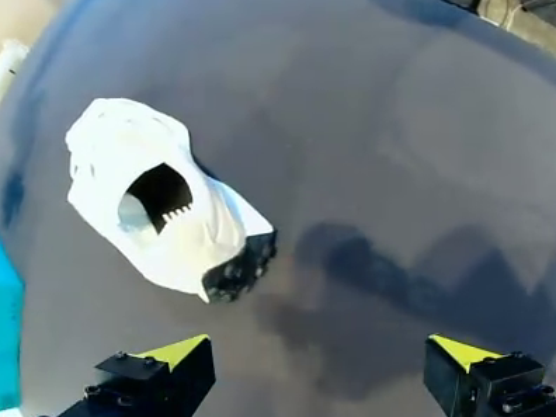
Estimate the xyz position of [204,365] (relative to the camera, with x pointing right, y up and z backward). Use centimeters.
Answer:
(-3.1, -6.1, -10.4)

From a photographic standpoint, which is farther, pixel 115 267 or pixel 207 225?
pixel 115 267

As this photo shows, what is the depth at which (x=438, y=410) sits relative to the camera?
19.4cm

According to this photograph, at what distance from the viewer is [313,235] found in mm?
259

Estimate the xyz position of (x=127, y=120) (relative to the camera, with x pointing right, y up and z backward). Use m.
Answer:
(-0.136, 0.079, -0.233)

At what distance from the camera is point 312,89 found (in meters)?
0.292

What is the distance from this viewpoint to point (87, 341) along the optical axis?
0.301m

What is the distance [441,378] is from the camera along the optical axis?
0.268 ft

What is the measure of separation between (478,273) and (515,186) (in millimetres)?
98

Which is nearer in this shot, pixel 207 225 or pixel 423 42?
pixel 207 225

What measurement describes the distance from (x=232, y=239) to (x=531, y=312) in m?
0.279

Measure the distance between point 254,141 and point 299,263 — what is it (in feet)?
0.422

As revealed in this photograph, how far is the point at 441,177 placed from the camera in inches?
9.52

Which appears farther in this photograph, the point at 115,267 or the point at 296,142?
the point at 115,267

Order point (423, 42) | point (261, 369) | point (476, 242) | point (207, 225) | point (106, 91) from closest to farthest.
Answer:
point (207, 225) < point (476, 242) < point (261, 369) < point (423, 42) < point (106, 91)

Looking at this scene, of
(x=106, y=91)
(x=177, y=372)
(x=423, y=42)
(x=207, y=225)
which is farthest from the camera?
(x=106, y=91)

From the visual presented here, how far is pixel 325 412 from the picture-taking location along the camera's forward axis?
0.726 ft

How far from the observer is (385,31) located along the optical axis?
0.953 feet

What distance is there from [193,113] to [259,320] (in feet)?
0.773

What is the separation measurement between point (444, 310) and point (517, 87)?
0.881 ft

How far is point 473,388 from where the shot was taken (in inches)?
2.30

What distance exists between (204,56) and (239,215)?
0.233 metres

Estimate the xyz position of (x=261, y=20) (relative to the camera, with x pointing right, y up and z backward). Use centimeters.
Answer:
(-3.0, 24.8, -33.5)
